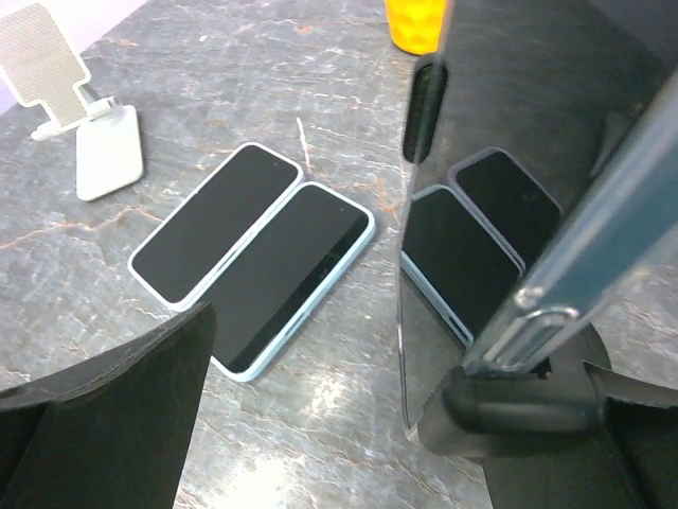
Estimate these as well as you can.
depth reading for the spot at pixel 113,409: 82 mm.
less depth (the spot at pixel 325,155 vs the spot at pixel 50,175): The spot at pixel 325,155.
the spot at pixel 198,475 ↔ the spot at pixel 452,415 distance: 233 mm.
